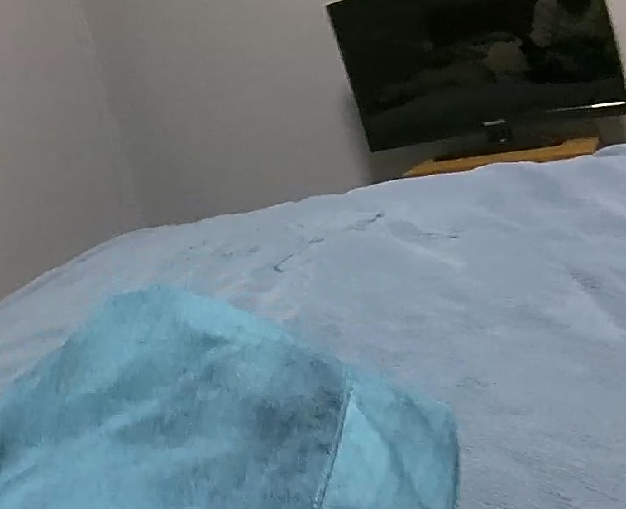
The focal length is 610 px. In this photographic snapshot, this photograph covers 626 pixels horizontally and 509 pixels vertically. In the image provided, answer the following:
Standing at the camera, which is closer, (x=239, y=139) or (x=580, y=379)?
(x=580, y=379)

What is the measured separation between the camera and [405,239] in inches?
27.45

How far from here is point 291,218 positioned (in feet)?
3.136

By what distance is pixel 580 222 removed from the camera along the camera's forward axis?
61.4 centimetres

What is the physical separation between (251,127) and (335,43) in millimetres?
457

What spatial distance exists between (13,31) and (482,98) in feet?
5.788

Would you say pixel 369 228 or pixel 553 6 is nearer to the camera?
pixel 369 228

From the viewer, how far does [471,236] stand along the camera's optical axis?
0.655m

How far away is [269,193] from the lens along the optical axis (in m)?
2.314

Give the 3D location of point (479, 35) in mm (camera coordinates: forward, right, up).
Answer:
(1636, 462, 626)

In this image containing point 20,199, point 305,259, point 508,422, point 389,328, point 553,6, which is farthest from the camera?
point 20,199

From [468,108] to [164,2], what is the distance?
1.263 meters

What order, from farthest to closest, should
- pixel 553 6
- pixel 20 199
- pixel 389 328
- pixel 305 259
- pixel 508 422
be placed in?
pixel 20 199, pixel 553 6, pixel 305 259, pixel 389 328, pixel 508 422

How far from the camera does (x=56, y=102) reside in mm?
2294

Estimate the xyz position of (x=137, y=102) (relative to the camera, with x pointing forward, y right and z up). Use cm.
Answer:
(246.8, -70.8, 64.8)

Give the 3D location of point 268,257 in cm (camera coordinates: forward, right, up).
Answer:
(78.0, -5.5, -0.4)

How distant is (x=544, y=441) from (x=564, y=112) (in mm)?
1513

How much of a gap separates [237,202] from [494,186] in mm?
1664

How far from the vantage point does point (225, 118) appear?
2.297m

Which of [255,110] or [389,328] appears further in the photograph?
[255,110]

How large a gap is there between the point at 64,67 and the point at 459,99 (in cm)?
157.9

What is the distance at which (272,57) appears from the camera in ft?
6.993

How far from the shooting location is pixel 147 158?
2529mm
